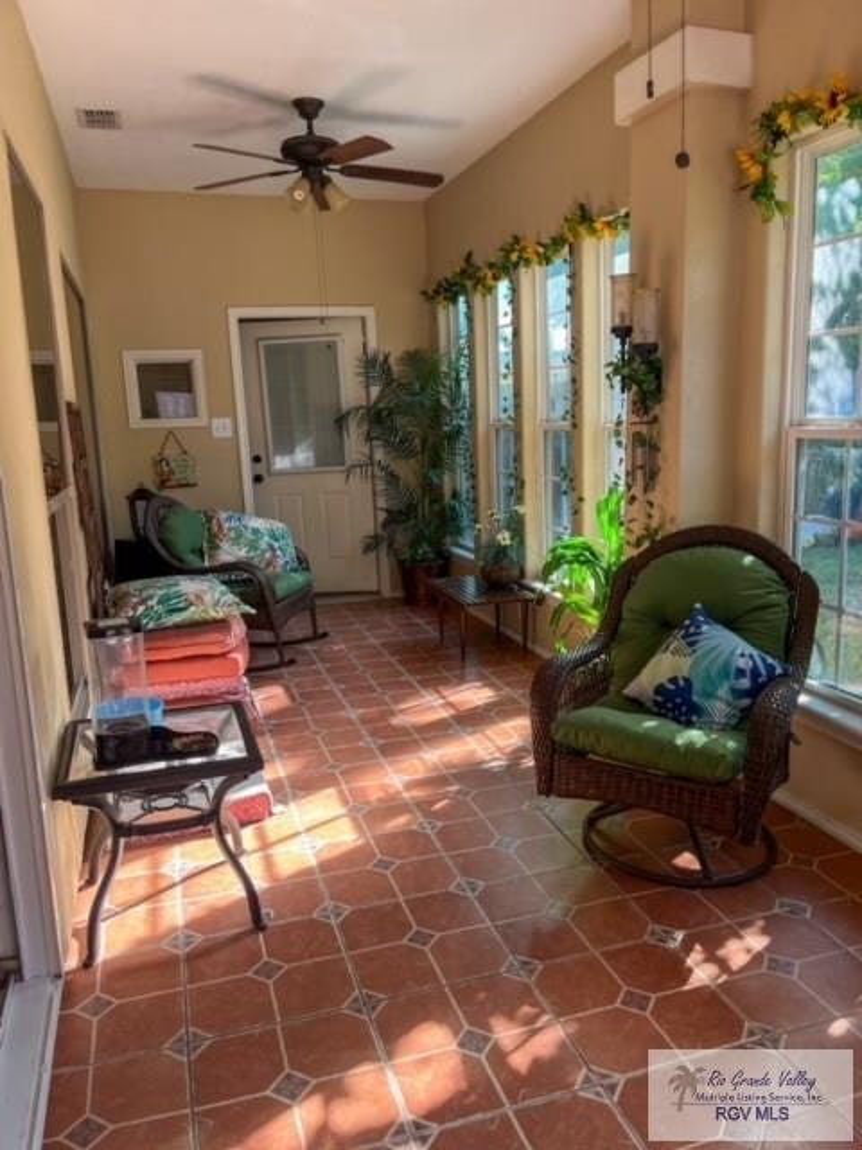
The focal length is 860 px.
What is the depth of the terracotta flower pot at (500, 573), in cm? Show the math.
Opposite edges: (480, 573), (520, 573)
True size ≈ 22.2 cm
Size in the image = 520 − 480 = 40 px
Depth = focal length × true size ÷ size in the image = 860 × 22.2 ÷ 40 = 477.3 cm
